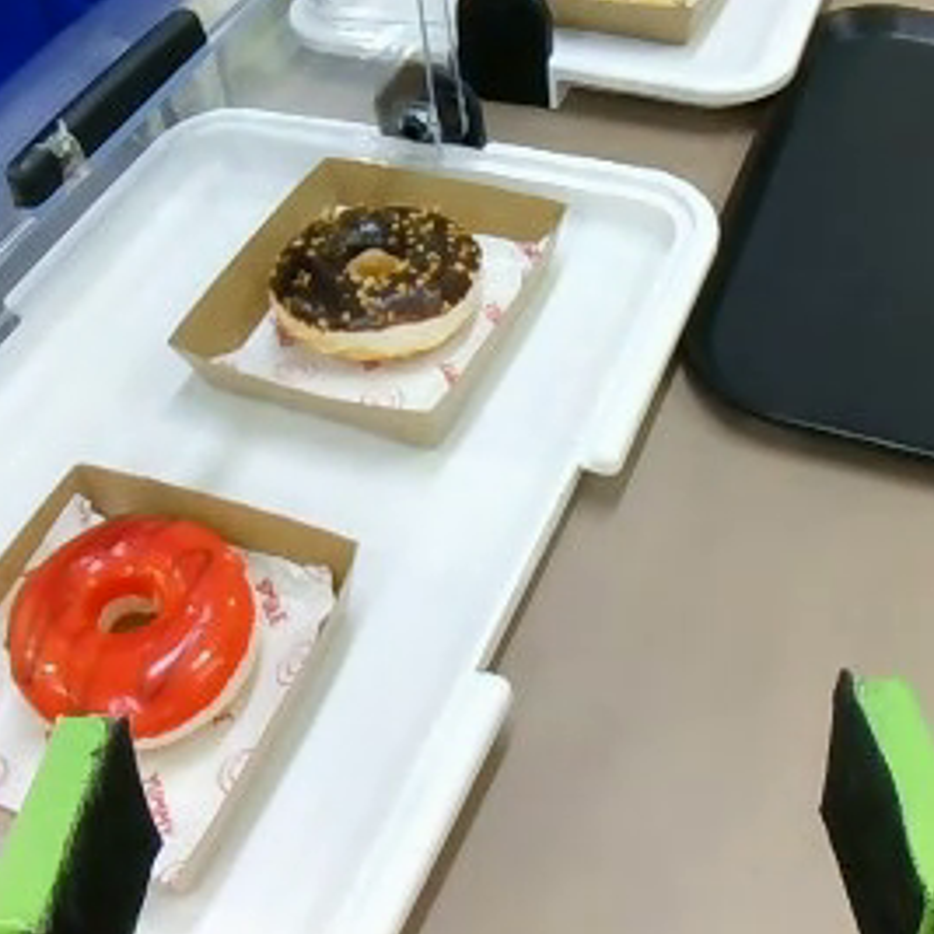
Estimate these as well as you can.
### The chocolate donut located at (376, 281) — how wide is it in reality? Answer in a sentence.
In reality, the chocolate donut located at (376, 281) is 9.2 cm wide.

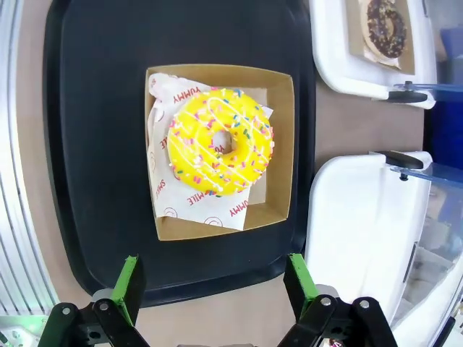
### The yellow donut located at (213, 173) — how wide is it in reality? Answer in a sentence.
In reality, the yellow donut located at (213, 173) is 9.1 cm wide.

